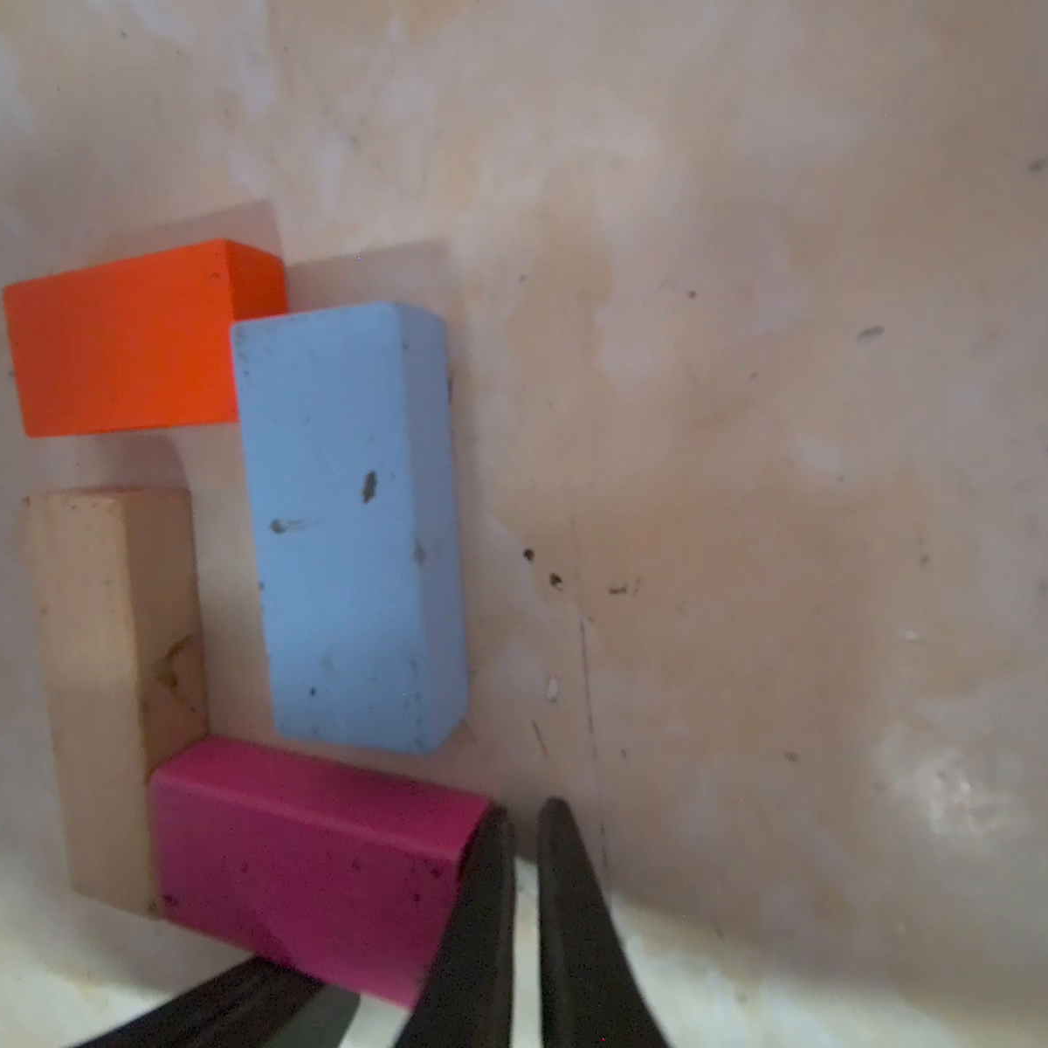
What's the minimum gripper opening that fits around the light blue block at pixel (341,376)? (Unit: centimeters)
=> 3.1
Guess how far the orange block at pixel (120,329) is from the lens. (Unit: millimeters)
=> 95
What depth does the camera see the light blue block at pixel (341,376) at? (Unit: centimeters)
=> 8.1
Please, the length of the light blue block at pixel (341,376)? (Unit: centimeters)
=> 5.9
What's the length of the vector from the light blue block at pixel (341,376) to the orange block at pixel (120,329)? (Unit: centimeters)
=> 4.3
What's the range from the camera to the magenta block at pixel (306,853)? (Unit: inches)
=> 3.7
